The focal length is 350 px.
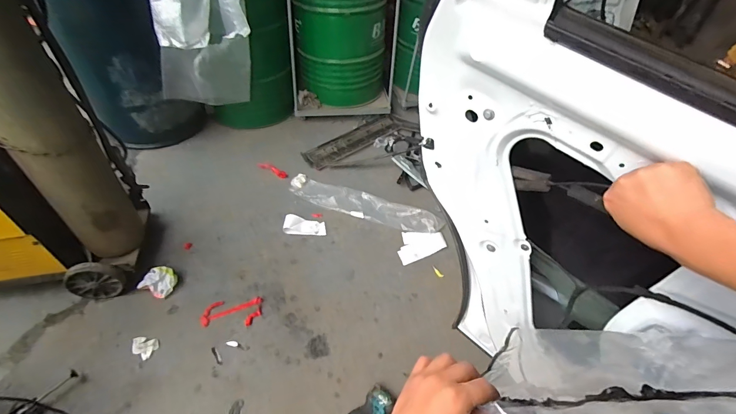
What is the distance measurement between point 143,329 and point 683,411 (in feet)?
5.12

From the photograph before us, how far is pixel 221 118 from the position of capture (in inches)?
81.82

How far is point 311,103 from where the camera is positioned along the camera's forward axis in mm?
2281

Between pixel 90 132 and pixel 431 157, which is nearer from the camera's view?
pixel 431 157

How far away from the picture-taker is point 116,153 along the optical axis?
51.50 inches

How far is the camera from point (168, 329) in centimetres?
133.2

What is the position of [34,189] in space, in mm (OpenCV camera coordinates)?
(-1132, -61, 1188)

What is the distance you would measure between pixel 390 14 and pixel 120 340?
211.8 centimetres

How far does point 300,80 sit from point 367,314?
60.42 inches

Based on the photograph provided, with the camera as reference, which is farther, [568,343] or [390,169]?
[390,169]

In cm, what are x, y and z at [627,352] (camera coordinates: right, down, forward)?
(40.5, 22.7, 54.7)

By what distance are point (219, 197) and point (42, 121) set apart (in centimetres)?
85.7

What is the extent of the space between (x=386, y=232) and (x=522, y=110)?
50.56 inches

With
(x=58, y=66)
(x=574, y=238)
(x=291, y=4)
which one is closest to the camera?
(x=574, y=238)

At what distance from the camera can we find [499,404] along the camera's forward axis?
1.111 feet

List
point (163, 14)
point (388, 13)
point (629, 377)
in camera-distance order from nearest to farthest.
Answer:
1. point (629, 377)
2. point (163, 14)
3. point (388, 13)

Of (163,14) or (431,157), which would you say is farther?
(163,14)

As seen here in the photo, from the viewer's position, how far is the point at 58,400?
111.7 cm

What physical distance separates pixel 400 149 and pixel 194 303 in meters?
1.35

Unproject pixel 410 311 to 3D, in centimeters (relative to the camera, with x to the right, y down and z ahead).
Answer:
(17.4, 43.3, 145.3)

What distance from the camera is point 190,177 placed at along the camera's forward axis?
1950 millimetres

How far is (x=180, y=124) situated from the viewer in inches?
80.61

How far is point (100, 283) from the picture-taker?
1.37 metres
